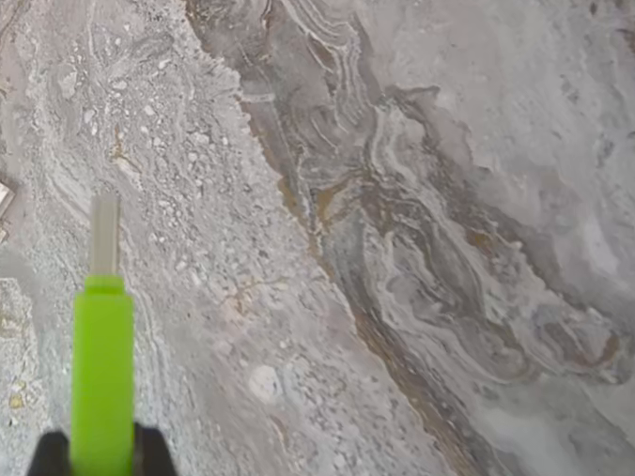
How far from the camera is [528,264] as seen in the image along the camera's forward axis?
9.75 inches

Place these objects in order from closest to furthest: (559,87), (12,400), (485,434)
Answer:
(12,400) < (485,434) < (559,87)

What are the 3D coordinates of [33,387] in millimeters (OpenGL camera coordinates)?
(-97, -50, -214)

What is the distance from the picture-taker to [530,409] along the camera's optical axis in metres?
0.24

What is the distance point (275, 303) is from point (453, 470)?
0.219 feet

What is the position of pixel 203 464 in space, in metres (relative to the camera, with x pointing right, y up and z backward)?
(-0.039, -0.067, -0.220)

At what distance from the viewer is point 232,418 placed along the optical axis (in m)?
0.22

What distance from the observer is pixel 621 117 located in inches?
10.31

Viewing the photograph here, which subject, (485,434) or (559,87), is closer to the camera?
(485,434)

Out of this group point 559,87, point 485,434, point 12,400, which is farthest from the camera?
point 559,87

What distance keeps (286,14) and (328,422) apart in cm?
13.7

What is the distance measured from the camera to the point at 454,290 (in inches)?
9.55

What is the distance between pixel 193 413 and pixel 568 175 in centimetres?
14.7

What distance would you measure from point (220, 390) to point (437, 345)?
0.07m

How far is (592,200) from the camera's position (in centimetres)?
25.5

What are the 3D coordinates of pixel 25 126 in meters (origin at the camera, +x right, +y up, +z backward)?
(-0.111, 0.039, -0.227)

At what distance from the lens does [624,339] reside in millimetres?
248

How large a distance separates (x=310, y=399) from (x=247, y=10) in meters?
0.13

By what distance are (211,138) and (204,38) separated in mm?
39

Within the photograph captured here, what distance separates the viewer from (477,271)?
0.804 feet

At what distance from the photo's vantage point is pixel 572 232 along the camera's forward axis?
0.25 m

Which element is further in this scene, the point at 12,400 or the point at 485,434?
the point at 485,434
